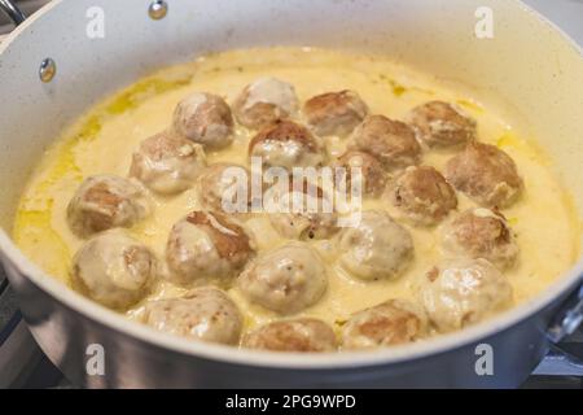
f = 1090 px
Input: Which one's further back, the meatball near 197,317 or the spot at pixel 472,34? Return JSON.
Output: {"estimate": "spot at pixel 472,34"}
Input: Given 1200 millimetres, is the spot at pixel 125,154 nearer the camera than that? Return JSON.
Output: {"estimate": true}
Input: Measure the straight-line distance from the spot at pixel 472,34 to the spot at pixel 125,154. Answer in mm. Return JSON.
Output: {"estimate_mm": 215}
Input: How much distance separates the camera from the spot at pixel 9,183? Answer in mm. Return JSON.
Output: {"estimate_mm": 567}
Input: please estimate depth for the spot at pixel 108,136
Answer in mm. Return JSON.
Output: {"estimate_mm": 612}
